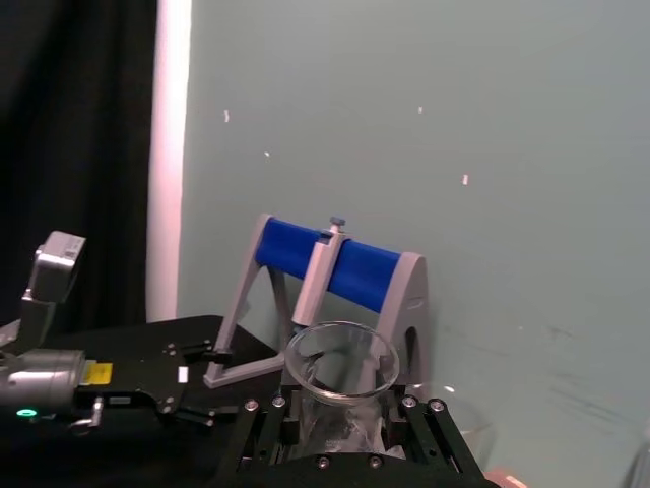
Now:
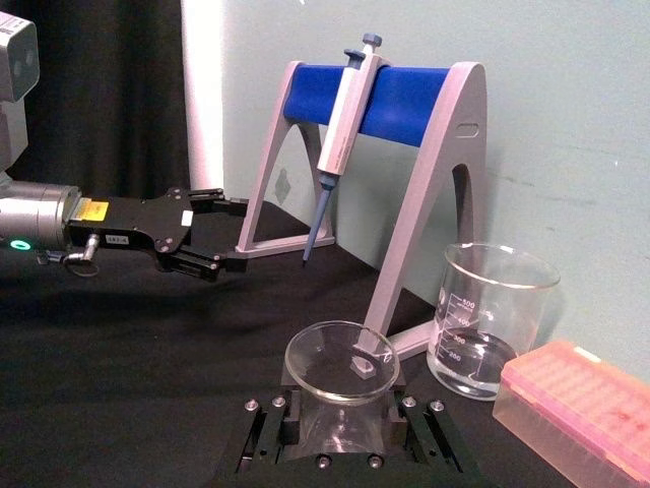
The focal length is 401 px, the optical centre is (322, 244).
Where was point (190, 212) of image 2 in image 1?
[185, 368]
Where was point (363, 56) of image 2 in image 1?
[331, 235]
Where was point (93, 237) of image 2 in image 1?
[99, 400]
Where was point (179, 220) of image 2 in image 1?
[176, 377]
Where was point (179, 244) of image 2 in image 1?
[179, 403]
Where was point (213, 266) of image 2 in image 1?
[210, 423]
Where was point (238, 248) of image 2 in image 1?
[207, 377]
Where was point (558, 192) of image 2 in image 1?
[483, 344]
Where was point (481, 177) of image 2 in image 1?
[426, 332]
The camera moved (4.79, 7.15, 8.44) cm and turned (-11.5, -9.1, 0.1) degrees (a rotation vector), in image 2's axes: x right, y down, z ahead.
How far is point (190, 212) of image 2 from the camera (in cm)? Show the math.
Match in image 1: (185, 368)
Lens distortion: small
Without the rotation = (185, 368) rotated by (11.5, 9.1, -0.1) degrees = (257, 281)
Disparity in y = 281 - 212 = 69 px
Pixels from centre = 281 - 244 = 37 px
Depth = (focal length · move down - pixels from centre · move ahead) / disparity = (401 · 7.15 - 37 · 8.44) / 69 = (2867.15 - 312.28) / 69 = 2554.87 / 69 = 37.0 cm
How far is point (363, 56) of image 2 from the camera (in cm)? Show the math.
Match in image 1: (331, 235)
Lens distortion: small
Without the rotation = (331, 235) rotated by (11.5, 9.1, -0.1) degrees = (397, 152)
Disparity in y = 152 - 56 = 96 px
Pixels from centre = 152 - 244 = -92 px
Depth = (focal length · move down - pixels from centre · move ahead) / disparity = (401 · 7.15 - (-92) · 8.44) / 96 = (2867.15 - (-776.48)) / 96 = 3643.63 / 96 = 38.0 cm
